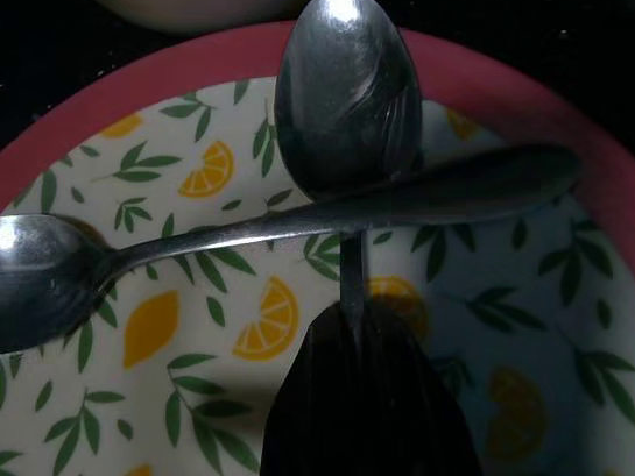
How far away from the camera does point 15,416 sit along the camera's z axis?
11.6 centimetres

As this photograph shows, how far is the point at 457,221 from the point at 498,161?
0.016 m

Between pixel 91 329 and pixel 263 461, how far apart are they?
0.073 metres

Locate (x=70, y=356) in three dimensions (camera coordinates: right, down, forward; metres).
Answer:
(-0.063, 0.030, 0.121)

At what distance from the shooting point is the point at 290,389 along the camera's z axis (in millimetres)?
82

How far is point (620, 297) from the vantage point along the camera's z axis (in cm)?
9.9

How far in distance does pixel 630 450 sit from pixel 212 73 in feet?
0.457

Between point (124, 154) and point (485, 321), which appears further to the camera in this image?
point (124, 154)

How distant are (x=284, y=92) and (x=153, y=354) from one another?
0.074m

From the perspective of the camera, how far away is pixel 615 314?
99 mm

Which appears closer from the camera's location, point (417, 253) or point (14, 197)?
point (417, 253)

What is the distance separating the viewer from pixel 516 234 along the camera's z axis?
0.111m

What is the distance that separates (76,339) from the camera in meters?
0.123

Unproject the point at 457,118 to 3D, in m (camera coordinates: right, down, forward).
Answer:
(0.037, -0.032, 0.125)

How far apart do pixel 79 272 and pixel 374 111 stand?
0.087 meters

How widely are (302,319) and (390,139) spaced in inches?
1.91

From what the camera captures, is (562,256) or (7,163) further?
(7,163)

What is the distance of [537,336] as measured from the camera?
0.337 ft

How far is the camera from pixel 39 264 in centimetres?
12.6

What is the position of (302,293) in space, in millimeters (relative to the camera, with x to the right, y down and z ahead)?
(-4, 14, 118)

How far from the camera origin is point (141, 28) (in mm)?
182
